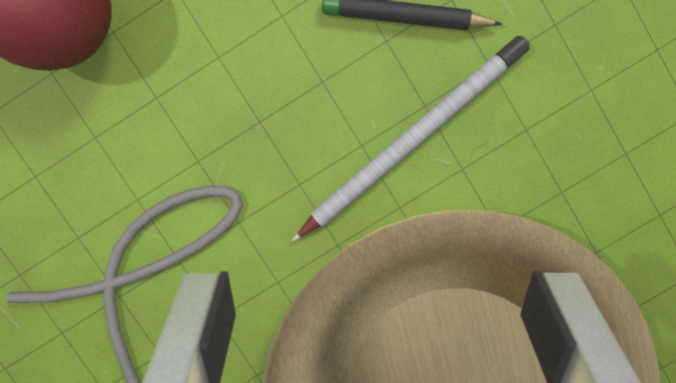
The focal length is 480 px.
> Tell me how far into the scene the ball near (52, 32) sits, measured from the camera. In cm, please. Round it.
around 19 cm
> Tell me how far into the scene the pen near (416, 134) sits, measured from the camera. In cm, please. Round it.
around 23 cm
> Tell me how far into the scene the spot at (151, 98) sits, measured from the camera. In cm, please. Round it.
around 24 cm
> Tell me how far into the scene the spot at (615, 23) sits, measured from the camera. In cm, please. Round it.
around 23 cm
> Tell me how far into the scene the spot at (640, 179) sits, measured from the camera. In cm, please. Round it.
around 24 cm
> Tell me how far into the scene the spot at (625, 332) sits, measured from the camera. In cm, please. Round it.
around 24 cm
